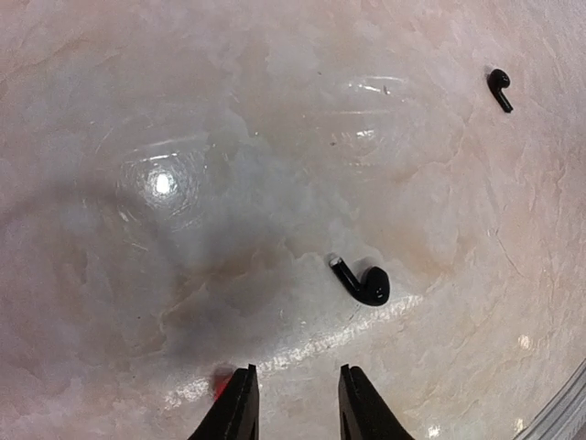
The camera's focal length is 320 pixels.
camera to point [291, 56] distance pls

0.144 m

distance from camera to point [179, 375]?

0.128 m

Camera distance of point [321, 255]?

0.146 m

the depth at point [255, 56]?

0.139 m

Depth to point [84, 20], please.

0.115 m

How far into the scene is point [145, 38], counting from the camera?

0.125 m

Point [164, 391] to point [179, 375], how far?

0.012 m

